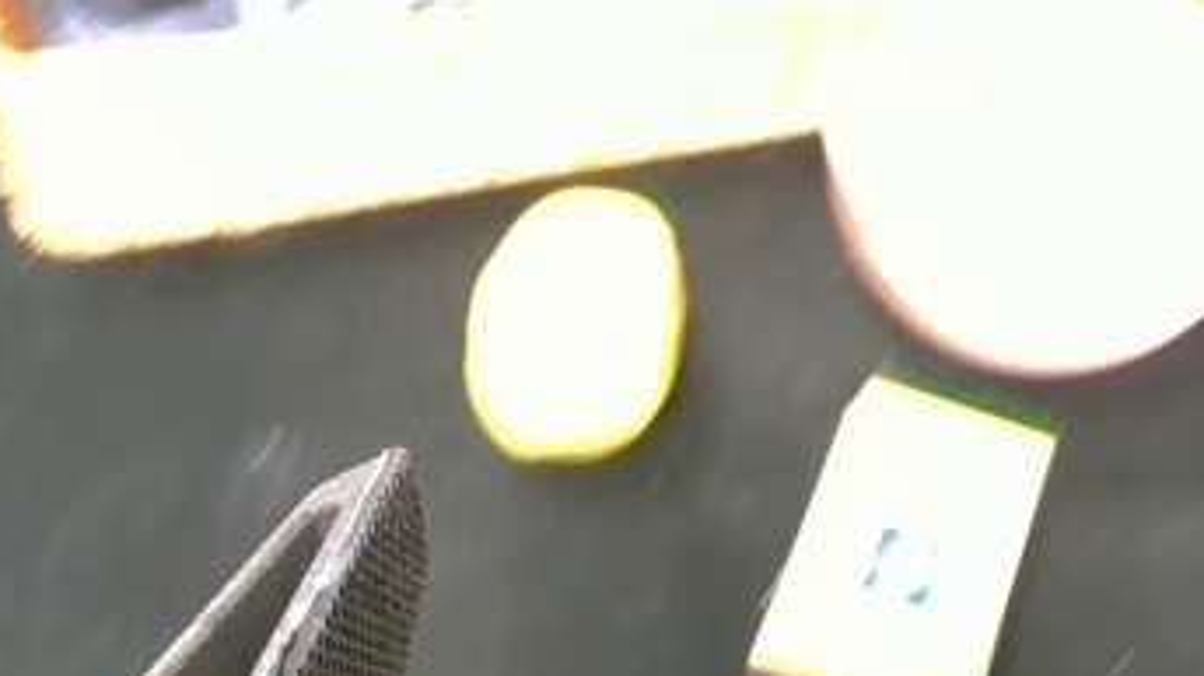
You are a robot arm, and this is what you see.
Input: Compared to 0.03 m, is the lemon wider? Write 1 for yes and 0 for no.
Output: 1
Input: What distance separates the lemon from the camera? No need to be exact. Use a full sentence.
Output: The lemon lies at roughly 0.33 m from the camera.
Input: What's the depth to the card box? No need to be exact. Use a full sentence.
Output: The card box has a depth from the camera of 0.32 m.
